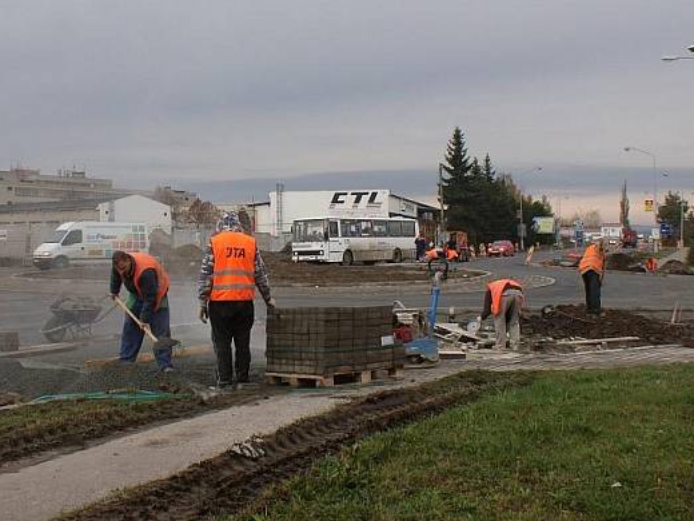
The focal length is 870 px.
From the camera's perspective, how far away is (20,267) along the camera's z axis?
4621cm

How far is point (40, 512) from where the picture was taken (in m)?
4.99

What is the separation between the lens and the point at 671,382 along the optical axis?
367 inches

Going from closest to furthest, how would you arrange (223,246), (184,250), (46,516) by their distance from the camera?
1. (46,516)
2. (223,246)
3. (184,250)

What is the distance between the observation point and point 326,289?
1157 inches

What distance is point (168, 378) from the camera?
32.7 feet

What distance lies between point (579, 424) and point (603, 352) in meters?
7.03

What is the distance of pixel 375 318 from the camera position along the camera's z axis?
10.6m

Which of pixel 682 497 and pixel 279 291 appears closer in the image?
pixel 682 497

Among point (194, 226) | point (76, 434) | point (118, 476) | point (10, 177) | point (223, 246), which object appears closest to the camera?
point (118, 476)

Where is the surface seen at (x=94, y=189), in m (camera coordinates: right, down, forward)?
(-21.70, -6.13, 72.95)

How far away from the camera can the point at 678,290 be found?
99.6 ft

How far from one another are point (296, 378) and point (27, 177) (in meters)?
73.0

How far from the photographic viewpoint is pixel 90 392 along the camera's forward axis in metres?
9.44

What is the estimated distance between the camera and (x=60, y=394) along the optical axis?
9305 mm

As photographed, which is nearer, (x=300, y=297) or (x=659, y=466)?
(x=659, y=466)

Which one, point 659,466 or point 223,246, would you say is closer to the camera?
point 659,466

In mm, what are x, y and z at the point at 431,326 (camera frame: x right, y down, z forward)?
(1246, 979, 13036)

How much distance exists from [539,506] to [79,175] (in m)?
73.1

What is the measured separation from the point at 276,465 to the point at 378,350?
4752 mm

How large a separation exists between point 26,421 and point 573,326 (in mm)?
11596

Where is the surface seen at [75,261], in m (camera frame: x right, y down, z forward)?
(-13.14, 0.04, 41.10)

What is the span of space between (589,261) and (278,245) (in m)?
55.9
